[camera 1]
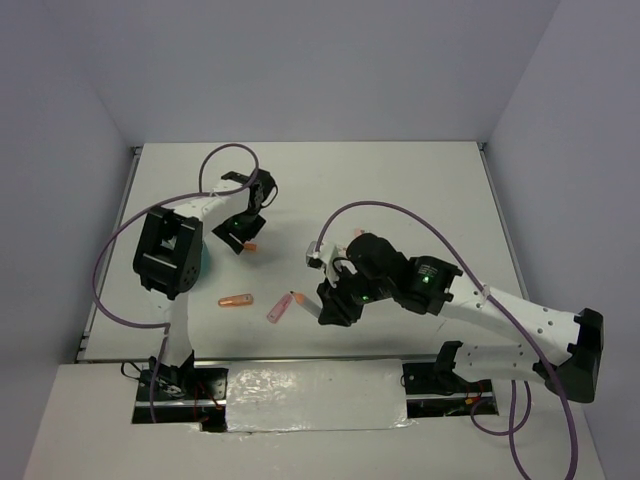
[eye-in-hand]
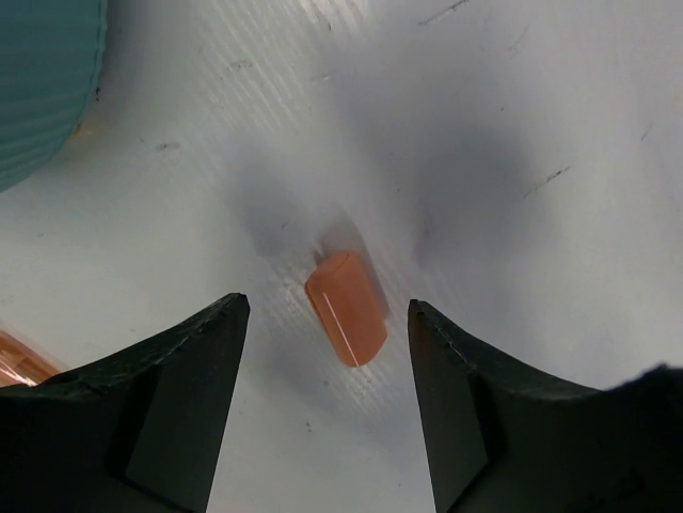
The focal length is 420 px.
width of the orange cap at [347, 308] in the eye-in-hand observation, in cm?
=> 2.4
